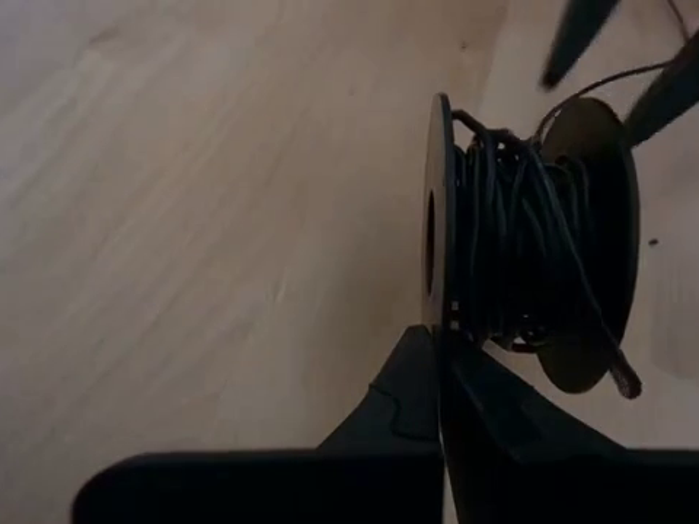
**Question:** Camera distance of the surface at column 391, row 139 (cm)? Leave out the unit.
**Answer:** 17.5

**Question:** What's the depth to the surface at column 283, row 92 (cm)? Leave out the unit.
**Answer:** 17.1

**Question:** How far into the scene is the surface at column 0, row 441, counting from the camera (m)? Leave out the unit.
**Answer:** 0.105

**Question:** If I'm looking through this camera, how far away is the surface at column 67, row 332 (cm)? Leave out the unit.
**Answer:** 11.8

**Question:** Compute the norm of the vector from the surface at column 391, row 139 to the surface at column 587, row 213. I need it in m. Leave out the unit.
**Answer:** 0.090

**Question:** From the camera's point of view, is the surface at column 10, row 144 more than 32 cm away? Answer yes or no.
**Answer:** No

